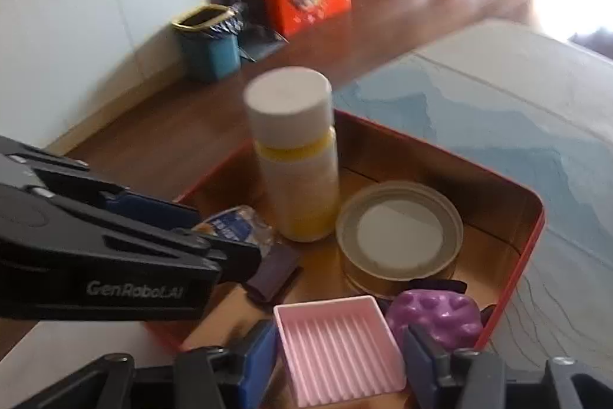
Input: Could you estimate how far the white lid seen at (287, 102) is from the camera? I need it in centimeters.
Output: Roughly 20.9 centimeters.
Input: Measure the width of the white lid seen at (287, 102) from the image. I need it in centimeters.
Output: Roughly 4.2 centimeters.
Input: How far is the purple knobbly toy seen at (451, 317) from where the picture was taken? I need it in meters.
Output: Roughly 0.198 meters.
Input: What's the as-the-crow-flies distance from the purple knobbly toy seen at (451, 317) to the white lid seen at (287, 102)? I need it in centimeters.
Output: Roughly 13.0 centimeters.
